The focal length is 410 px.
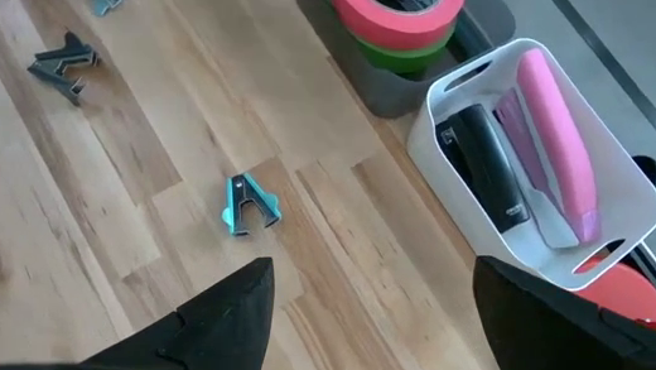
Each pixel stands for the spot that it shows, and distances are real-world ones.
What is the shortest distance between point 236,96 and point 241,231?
5.22 inches

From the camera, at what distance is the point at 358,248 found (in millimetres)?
363

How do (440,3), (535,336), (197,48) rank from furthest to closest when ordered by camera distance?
(197,48), (440,3), (535,336)

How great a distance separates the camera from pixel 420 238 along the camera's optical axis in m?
0.37

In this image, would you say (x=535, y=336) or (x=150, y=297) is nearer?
(x=535, y=336)

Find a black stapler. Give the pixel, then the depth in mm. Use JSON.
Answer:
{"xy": [485, 164], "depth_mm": 360}

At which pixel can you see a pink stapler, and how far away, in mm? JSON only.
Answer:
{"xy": [555, 131], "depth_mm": 343}

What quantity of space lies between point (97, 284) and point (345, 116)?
0.847 feet

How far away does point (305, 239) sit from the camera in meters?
0.36

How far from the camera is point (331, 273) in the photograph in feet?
1.15

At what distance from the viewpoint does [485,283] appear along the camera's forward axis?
98mm

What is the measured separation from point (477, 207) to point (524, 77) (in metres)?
0.12

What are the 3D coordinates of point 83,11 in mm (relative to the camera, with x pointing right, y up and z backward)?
(-229, 162, -395)

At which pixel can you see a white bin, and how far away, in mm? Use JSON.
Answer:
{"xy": [618, 200], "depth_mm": 352}

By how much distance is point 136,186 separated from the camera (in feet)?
1.15

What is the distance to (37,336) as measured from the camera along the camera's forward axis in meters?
0.30

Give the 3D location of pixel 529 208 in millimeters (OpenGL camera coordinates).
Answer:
(194, -23, -386)

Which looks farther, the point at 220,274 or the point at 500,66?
the point at 500,66

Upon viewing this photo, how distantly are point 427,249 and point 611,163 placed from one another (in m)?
0.18

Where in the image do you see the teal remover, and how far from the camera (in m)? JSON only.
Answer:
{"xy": [247, 205], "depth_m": 0.357}

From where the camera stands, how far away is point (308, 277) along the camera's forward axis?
348 mm

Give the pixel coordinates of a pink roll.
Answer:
[396,4]
